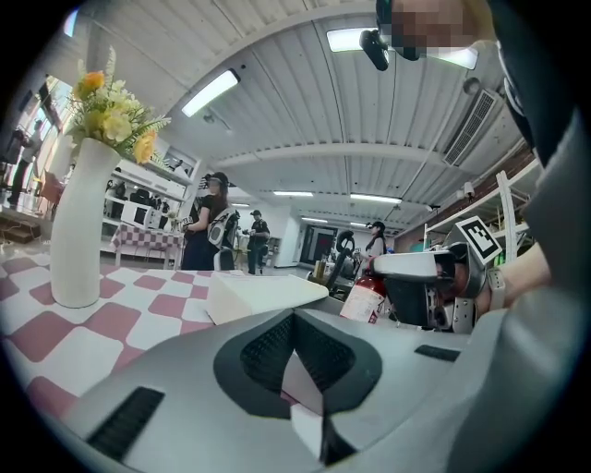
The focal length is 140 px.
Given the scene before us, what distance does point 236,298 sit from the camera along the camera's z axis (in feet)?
0.586

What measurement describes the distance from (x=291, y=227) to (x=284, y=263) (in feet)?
4.393

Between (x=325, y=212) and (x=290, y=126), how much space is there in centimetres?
341.5

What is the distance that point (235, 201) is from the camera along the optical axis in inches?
201.32

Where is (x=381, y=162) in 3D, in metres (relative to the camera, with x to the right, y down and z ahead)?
(1.677, -1.449, 2.312)

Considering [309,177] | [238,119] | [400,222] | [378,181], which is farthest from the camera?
[400,222]

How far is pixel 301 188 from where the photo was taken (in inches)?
173.94

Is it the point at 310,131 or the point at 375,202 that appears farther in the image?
the point at 375,202

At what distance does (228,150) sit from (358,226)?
4.726 m

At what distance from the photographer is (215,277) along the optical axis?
0.228 meters

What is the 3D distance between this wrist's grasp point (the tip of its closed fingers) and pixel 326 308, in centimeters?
26.7

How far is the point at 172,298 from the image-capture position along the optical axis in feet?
0.746

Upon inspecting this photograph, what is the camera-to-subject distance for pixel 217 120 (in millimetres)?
1795

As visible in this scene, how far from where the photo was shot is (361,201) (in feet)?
13.101

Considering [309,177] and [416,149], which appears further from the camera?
[309,177]

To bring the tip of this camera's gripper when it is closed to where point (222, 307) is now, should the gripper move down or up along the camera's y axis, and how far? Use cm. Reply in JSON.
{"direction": "down", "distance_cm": 6.1}

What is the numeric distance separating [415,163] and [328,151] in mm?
1711

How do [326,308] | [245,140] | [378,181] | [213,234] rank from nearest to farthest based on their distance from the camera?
[326,308] → [213,234] → [245,140] → [378,181]

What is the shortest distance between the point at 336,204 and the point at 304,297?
459.0cm

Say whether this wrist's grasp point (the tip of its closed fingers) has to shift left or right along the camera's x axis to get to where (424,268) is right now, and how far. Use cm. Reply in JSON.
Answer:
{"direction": "right", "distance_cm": 13.4}

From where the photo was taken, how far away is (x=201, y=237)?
113.9 cm

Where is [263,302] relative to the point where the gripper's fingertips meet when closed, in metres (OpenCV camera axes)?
(-0.056, 0.045, 0.081)

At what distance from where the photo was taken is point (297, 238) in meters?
5.262

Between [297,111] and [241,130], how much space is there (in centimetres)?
126.9

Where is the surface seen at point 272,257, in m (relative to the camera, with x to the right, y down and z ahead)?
(-0.840, 0.771, 4.867)

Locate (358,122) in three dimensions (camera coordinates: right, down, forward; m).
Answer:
(0.930, -1.697, 1.647)

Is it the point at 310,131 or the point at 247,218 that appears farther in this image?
the point at 247,218
